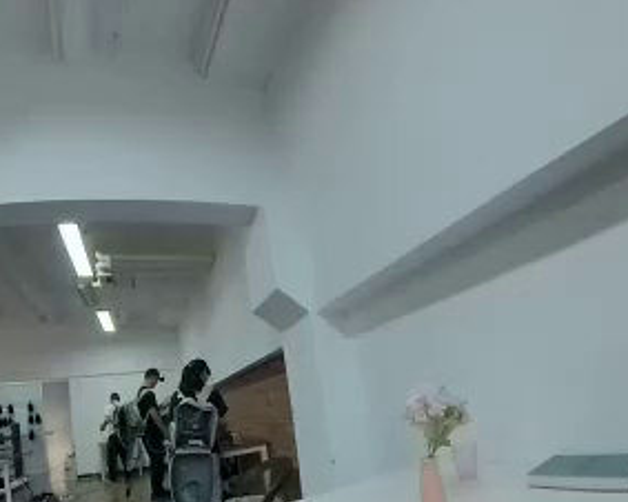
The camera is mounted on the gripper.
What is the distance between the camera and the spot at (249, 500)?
1.73m.
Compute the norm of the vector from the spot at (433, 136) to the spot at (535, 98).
0.34m.
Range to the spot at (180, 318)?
5.54m.
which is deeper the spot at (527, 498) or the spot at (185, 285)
The spot at (185, 285).
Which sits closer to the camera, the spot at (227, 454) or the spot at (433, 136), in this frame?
The spot at (433, 136).
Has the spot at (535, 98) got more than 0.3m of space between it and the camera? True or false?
True.
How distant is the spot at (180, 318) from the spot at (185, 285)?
1.20m.
